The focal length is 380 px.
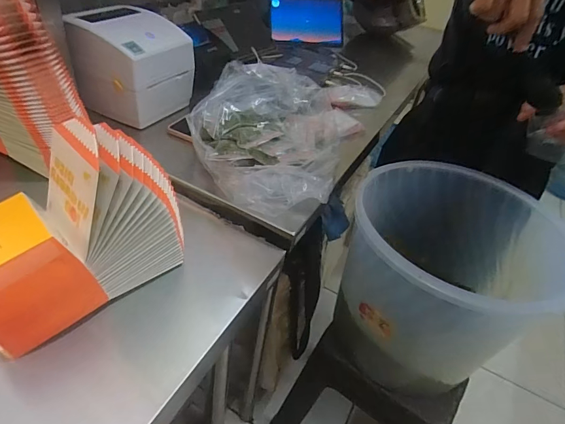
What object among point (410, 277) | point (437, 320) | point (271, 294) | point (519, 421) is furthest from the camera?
point (519, 421)

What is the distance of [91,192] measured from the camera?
351mm

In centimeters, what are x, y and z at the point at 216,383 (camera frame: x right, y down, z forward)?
(-13.3, 34.1, 74.5)

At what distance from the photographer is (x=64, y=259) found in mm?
357

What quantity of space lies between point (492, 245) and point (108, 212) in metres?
0.728

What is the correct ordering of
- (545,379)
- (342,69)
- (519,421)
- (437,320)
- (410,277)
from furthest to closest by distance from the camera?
(545,379), (519,421), (342,69), (437,320), (410,277)

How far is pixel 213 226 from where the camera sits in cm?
61.4

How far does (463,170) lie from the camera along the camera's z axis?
2.566ft

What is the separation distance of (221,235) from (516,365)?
1.459m

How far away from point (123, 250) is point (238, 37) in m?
0.944

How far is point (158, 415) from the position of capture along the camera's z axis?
37.0 cm

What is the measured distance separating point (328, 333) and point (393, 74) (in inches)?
40.90

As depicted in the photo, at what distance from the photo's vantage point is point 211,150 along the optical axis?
0.595m

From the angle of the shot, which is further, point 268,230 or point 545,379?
point 545,379

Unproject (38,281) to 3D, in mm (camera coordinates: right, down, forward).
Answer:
(-235, 67, 344)

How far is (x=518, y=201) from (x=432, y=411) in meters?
0.416

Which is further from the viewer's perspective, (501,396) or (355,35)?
(355,35)

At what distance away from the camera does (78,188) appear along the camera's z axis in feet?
1.197

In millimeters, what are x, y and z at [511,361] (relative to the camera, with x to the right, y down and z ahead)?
(879, 579, 1548)

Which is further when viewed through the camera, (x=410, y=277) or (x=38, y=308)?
(x=410, y=277)

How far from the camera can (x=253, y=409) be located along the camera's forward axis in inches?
44.19

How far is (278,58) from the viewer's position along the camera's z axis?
1.120 meters

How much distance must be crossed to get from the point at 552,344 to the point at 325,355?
112.8 cm
